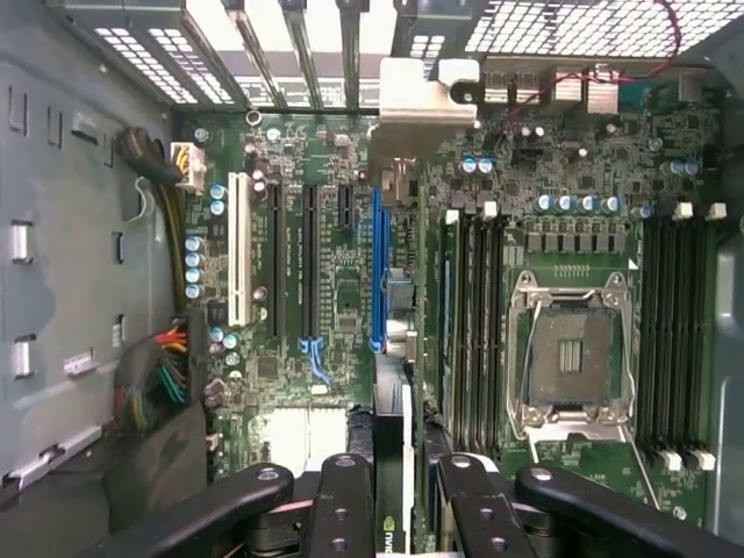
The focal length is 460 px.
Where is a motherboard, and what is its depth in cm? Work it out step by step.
Position in the image: (559, 279)
Edge pixels: (205, 309), (712, 309)
Size in the image = 712 − 205 = 507 px
Physical size ≈ 30.6 cm
Depth = focal length × physical size / size in the image = 460 × 30.6 / 507 = 27.8 cm
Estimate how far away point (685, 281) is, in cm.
27.4
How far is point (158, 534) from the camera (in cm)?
7.7
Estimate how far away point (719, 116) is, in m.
0.274
